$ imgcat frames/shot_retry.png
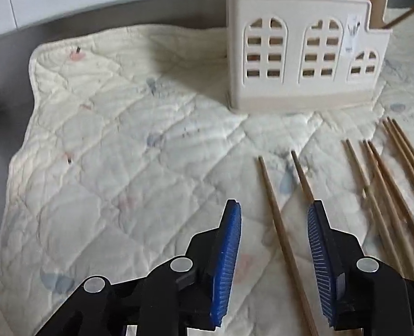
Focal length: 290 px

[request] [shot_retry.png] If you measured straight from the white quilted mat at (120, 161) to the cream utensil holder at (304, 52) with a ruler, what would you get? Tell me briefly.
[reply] Around 8.8 in.
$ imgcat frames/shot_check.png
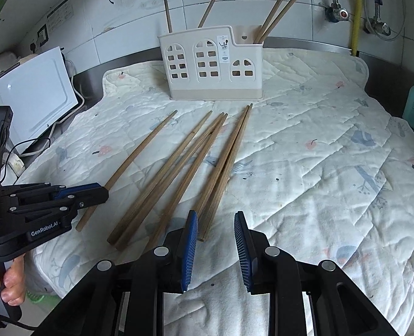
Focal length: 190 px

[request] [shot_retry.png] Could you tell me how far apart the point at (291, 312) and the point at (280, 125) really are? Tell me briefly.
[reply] Somewhere around 8.0 in.
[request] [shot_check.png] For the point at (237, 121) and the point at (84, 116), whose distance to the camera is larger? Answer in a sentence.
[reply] I'd go with the point at (84, 116).
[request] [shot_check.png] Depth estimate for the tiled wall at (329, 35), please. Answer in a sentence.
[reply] Its depth is about 12.6 in.
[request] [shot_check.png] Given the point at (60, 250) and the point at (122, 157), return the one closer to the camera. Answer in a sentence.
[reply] The closer one is the point at (60, 250).
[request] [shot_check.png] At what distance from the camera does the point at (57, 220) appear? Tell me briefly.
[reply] Roughly 4.3 in from the viewpoint.
